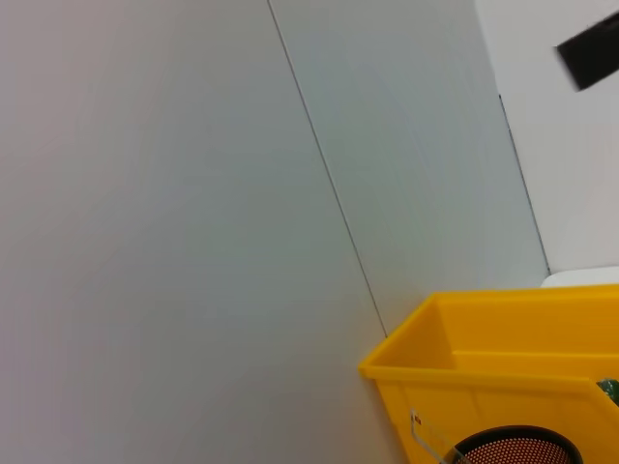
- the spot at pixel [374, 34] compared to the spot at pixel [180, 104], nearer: spot at pixel [180, 104]
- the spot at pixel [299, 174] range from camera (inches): 18.0
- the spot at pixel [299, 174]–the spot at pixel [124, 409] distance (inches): 8.5
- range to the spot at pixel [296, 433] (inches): 16.6
